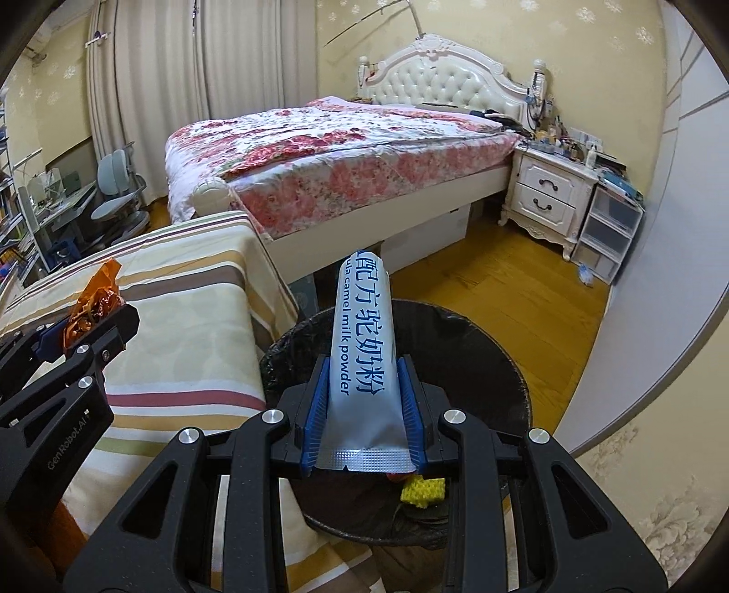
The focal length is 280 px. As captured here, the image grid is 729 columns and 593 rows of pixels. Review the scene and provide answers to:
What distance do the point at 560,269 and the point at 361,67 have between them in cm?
270.7

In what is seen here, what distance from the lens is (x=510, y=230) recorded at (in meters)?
1.662

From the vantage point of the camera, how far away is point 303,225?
2.614 ft

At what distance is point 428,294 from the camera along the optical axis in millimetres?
1204

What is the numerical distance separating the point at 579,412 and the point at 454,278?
2.768 feet

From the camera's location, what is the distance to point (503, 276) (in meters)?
1.293

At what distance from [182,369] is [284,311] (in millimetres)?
258

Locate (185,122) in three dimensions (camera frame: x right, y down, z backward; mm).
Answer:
(-1768, -1680, -1945)

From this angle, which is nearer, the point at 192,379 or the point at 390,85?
the point at 192,379

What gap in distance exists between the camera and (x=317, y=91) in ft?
8.748

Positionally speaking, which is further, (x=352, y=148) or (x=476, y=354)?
(x=352, y=148)

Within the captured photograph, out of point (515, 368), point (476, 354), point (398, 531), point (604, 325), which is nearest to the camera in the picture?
point (398, 531)

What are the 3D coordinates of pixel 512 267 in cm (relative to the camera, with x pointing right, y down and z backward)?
(78.6, -14.5, -135.9)

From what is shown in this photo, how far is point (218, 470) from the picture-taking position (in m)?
0.060

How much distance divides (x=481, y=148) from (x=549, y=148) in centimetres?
60.7

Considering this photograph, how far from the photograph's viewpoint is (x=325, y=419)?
96 millimetres

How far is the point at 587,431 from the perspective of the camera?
0.421m

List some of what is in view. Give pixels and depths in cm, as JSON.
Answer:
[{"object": "pale blue milk powder sachet", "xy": [364, 346], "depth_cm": 10.9}, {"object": "black-lined trash bin", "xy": [479, 365], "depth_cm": 29.9}, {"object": "floral-quilted bed", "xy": [346, 151], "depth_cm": 77.8}]
